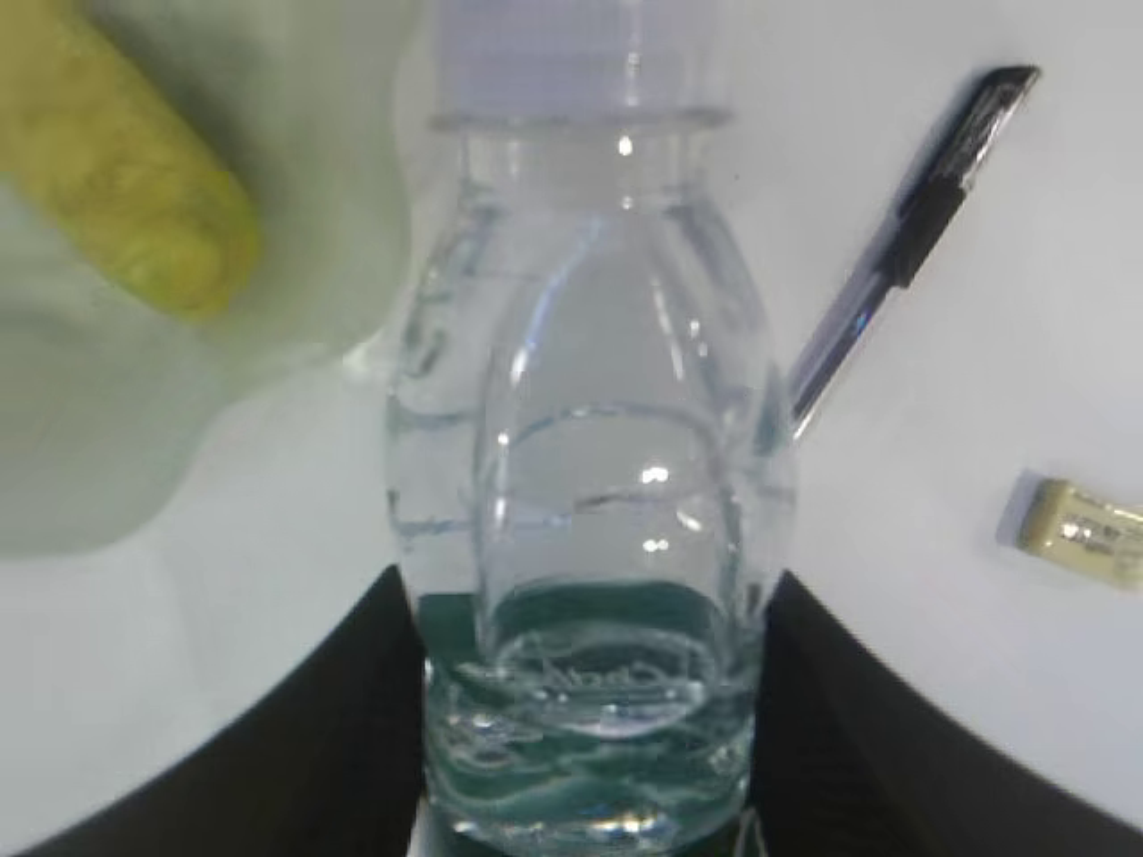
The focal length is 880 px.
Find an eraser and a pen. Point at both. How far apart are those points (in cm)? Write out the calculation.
Eraser: at (1074, 529), depth ≈ 24.5 cm
Pen: at (892, 268), depth ≈ 23.9 cm
Difference across the image ≈ 8.9 cm
Depth difference = 24.5 − 23.9 = 0.6 cm
Straight-line distance = √(difference across the image² + depth difference²) = √(8.9² + 0.6²) = 8.9 cm
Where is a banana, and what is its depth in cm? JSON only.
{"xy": [127, 161], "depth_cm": 17.4}
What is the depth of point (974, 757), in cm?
7.5
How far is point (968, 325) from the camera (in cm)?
24.7
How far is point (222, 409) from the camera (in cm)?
22.7
